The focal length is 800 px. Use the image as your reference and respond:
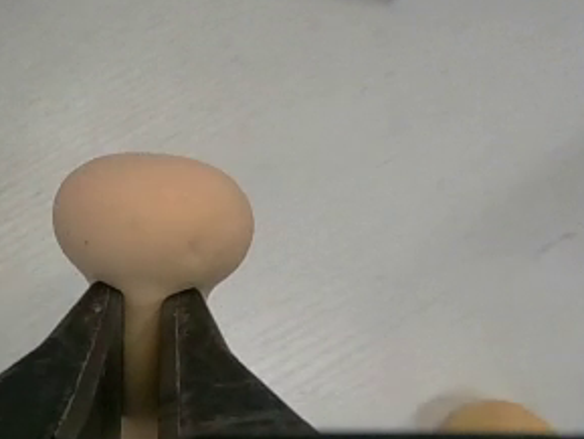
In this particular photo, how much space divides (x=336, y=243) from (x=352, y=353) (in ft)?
0.13

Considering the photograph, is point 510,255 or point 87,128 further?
point 510,255

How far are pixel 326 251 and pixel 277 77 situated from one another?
0.219ft

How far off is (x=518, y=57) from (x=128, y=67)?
0.541 feet

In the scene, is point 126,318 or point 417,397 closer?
point 126,318

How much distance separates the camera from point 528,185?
0.34 m

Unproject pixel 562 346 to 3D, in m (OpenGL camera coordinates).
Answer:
(0.105, -0.050, -0.330)

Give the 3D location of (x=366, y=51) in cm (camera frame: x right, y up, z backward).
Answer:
(2.8, 6.5, -31.5)

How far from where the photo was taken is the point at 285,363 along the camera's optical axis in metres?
0.28

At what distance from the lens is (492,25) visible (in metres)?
0.34

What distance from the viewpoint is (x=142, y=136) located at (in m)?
0.27

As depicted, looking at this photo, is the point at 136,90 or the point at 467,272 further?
the point at 467,272

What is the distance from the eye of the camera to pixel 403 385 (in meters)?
0.30

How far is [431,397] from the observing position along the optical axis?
304mm

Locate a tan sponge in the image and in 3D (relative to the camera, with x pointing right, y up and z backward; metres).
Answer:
(150, 219), at (-0.026, 0.000, -0.142)

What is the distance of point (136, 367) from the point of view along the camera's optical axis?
12.2 cm

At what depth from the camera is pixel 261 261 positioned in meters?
0.28

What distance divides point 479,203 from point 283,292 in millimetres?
91
